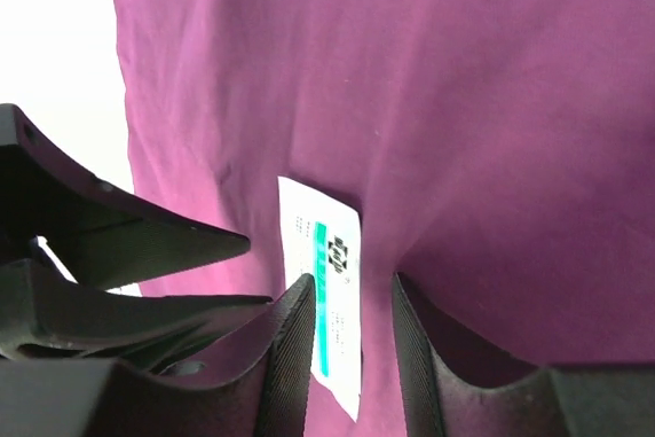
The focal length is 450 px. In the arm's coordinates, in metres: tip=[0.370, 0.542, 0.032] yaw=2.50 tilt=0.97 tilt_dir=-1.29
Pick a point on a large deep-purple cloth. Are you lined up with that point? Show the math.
Large deep-purple cloth: pixel (514, 109)
Spot straight below the gripper: (372, 273)
Offset right in the picture ≈ 0.047 m
Offset up in the picture ≈ 0.059 m
Picture right, in the arm's axes = (cos(yaw), sin(yaw)) = (cos(2.50), sin(2.50)) = (-0.801, 0.598)
Picture up, in the arm's axes = (-sin(yaw), cos(yaw)) = (-0.598, -0.801)
Move = offset right × picture right + offset up × picture up = 0.047 × (-0.801, 0.598) + 0.059 × (-0.598, -0.801) = (-0.073, -0.019) m
New position = tip + move = (0.370, 0.542) + (-0.073, -0.019) = (0.297, 0.523) m
Distance to move = √((-0.073)² + (-0.019)²) = 0.075 m
Lined up (within 0.02 m)? 0.075 ≥ 0.02, so no
